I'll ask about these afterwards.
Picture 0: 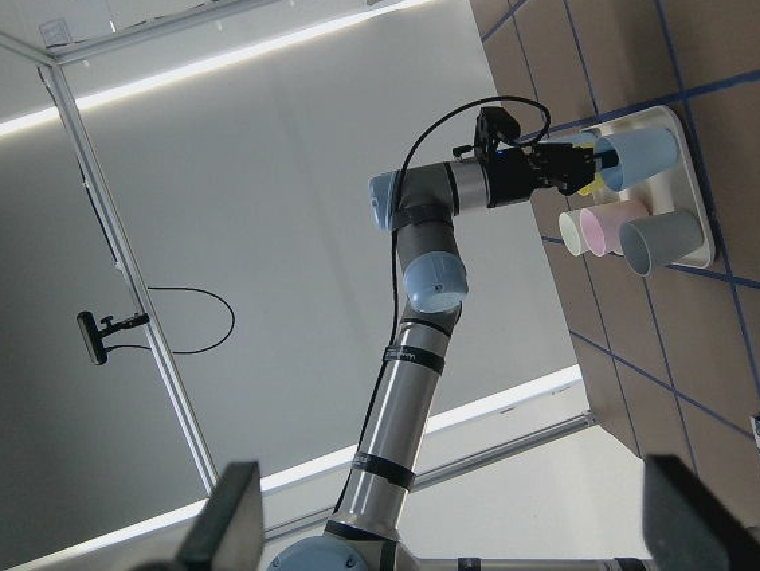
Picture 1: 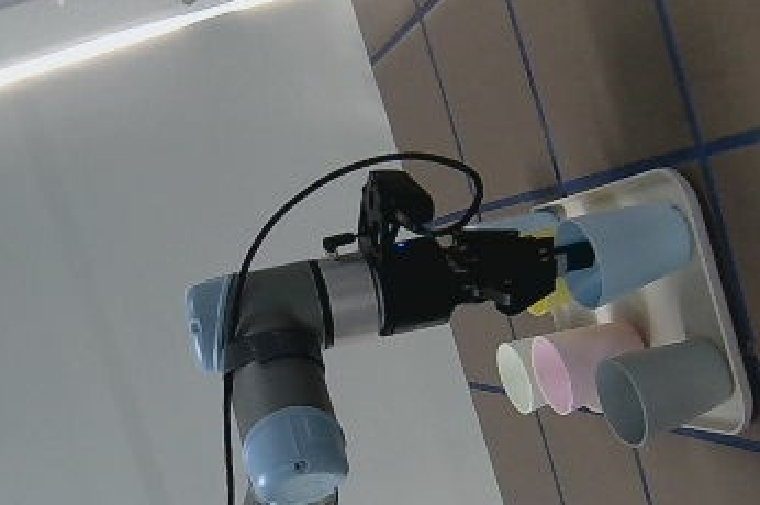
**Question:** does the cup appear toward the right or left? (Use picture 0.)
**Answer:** Right.

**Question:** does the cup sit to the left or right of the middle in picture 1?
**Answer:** Right.

